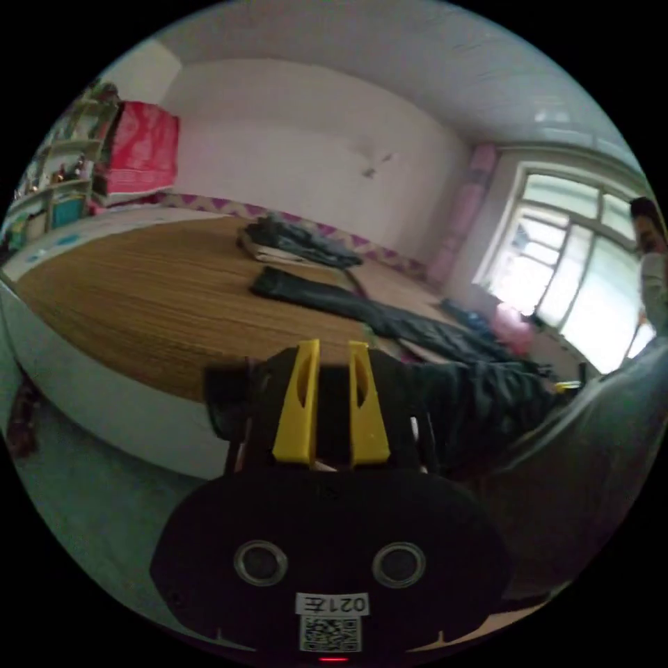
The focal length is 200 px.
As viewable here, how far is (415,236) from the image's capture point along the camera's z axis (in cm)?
192.1

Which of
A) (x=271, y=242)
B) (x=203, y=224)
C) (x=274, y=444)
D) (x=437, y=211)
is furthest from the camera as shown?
(x=437, y=211)

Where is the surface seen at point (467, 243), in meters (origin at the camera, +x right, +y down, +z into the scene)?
(1.358, -0.996, 1.630)

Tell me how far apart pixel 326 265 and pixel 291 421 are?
650 millimetres

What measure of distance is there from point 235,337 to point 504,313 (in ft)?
5.139

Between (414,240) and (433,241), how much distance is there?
0.254 meters

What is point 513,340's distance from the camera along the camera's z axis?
103.0cm

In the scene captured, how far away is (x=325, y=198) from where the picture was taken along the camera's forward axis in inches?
62.15

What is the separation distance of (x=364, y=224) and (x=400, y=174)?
670 millimetres

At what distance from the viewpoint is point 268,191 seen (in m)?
1.436

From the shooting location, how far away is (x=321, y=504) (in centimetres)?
4.2

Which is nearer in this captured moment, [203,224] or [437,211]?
[203,224]

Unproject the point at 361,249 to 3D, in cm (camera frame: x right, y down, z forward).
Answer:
(25.1, -94.6, 192.5)

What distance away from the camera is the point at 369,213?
1.725 meters

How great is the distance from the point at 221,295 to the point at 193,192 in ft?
6.569

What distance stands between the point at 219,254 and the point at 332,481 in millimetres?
601

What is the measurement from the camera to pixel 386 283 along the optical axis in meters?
0.955

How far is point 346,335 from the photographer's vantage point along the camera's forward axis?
12.84 inches

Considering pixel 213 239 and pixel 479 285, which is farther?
pixel 479 285

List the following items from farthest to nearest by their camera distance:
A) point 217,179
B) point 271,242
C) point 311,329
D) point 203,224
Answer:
point 217,179, point 203,224, point 271,242, point 311,329

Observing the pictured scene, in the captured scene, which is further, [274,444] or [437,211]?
[437,211]

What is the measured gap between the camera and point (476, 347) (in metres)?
0.651

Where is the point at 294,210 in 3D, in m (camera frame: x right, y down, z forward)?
(-0.405, -1.219, 1.596)
